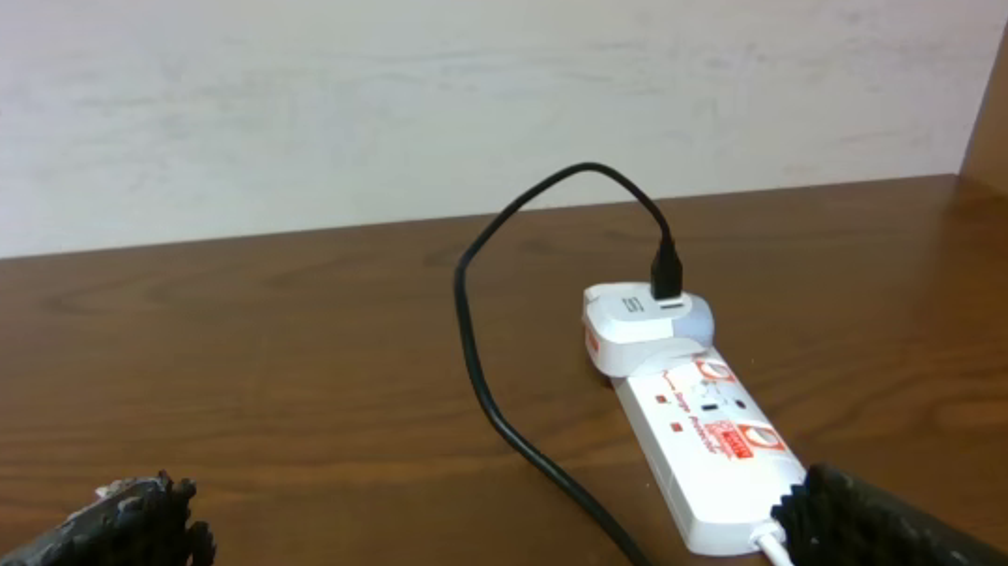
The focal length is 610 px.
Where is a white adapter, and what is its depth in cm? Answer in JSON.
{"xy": [724, 462], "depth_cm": 28.5}
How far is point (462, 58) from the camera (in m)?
0.548
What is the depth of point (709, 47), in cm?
56.0
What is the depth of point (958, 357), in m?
0.381
